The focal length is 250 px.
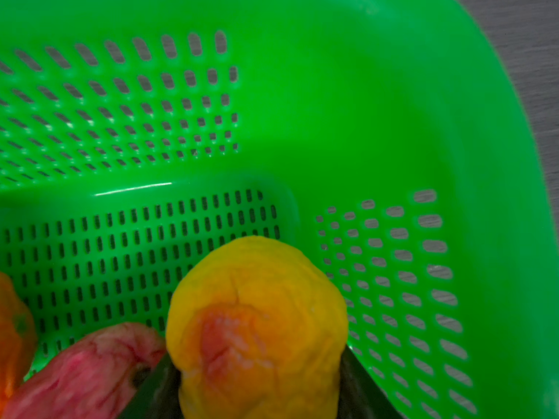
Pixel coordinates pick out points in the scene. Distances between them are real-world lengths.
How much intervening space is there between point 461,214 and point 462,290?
21 mm

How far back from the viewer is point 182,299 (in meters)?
0.080

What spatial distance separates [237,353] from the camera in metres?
0.071

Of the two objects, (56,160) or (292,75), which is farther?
(56,160)

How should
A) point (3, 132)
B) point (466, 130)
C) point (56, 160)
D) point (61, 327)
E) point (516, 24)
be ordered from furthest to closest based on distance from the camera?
point (516, 24) > point (61, 327) > point (56, 160) > point (3, 132) > point (466, 130)

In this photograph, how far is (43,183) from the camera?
0.120 meters

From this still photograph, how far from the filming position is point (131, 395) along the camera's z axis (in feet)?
0.207

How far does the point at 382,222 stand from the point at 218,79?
0.256ft

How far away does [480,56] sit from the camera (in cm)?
6.0

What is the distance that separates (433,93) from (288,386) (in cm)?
8.3

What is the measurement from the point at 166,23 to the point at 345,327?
102mm

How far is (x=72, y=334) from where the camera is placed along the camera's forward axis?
128mm

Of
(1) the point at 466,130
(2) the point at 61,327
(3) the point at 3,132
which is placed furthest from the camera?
(2) the point at 61,327

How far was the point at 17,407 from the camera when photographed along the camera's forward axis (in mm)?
79

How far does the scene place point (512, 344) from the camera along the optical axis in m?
0.066

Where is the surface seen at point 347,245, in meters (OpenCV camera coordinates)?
(0.032, 0.016, 0.120)

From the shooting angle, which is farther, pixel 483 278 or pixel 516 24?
pixel 516 24

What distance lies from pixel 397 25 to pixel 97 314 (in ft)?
0.588

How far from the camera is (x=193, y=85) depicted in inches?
3.40

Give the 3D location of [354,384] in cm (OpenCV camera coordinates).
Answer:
(2.1, 4.7, 7.3)

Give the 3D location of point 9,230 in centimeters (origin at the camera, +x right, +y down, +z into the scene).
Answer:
(-14.9, 1.1, 12.5)

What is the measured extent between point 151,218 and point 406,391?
14.6 centimetres

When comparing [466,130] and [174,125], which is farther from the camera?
[174,125]
